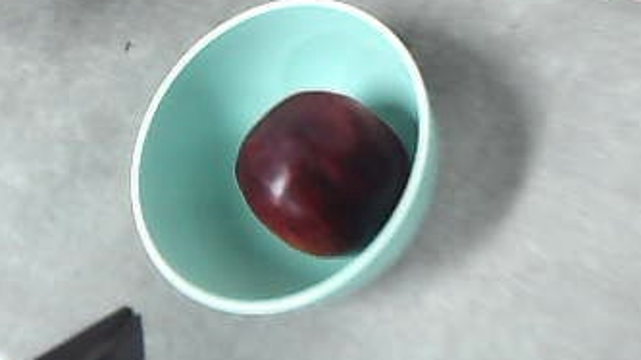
Is the plum sitting left or right of the fingertips? Format: JSON

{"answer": "left"}

Align with the bowl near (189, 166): left or right? Format: JSON

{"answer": "left"}

How far must the jaws travel forward to reach the level of the plum? I need it in millimetres. Format: JSON

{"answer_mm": 174}

Give the along-axis distance from the fingertip plane to the bowl. I need it in millimetres. Format: JSON

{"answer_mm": 214}

